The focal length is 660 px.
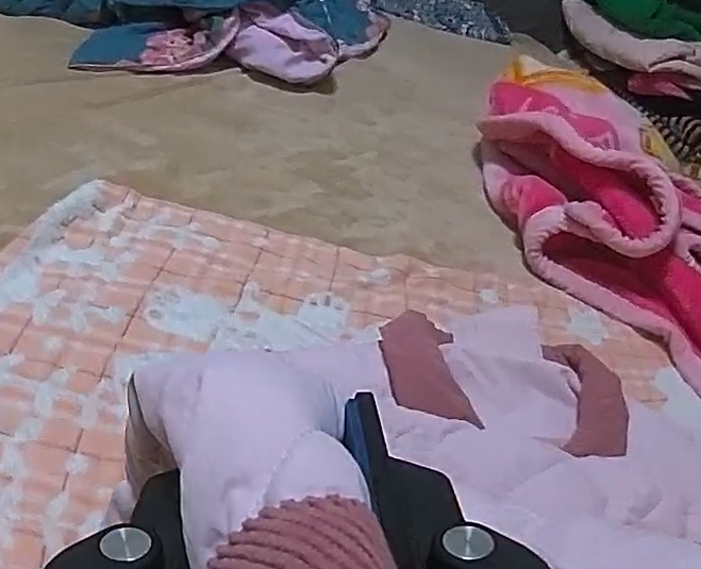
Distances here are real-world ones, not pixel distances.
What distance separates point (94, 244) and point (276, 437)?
0.56m

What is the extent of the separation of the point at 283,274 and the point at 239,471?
551 mm

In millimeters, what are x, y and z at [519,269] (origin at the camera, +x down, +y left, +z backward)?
(-17, -203, -766)

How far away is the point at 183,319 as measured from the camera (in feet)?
1.77

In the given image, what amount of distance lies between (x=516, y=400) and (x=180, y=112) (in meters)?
0.61

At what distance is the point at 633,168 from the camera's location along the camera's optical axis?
75.4 cm

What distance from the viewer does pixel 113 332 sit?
50.6 centimetres

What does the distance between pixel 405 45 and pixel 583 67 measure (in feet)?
2.18

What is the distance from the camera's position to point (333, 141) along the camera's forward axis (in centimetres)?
91.5

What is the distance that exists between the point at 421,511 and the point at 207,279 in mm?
527

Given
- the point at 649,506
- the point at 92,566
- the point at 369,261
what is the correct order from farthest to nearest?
the point at 369,261 > the point at 649,506 > the point at 92,566

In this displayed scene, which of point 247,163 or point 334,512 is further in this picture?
point 247,163

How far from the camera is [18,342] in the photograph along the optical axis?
1.527ft

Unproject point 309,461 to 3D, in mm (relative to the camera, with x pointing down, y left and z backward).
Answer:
(22, 5, -80)

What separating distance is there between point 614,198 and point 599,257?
0.254 feet

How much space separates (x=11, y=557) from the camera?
0.33 meters

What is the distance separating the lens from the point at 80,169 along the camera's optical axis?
701 mm

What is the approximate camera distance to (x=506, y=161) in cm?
95.1

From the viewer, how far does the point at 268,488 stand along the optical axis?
7.5 cm

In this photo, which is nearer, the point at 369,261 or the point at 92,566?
the point at 92,566

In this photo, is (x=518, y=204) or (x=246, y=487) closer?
(x=246, y=487)

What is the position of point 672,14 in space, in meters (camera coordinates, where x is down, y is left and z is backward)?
(-0.715, -0.890, -1.514)

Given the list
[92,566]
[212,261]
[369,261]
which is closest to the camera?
[92,566]
